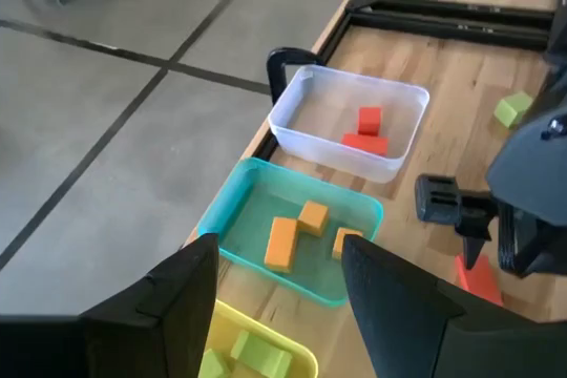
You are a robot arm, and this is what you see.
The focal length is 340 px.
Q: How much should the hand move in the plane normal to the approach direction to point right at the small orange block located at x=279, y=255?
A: The in-plane displacement from the gripper axis to the small orange block located at x=279, y=255 amounts to 0.018 metres to the right and 0.151 metres down.
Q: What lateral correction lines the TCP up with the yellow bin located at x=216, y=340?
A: Around 0.056 metres to the left.
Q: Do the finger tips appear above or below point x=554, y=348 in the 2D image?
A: In the 2D image, the finger tips are above point x=554, y=348.
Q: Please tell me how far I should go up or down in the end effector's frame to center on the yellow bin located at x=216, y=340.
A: I'd say 0.240 metres down.
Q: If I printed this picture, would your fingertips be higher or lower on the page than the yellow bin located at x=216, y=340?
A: The fingertips are higher in the picture.
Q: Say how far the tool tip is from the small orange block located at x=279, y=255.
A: The fingertips are 0.296 metres from the small orange block located at x=279, y=255.
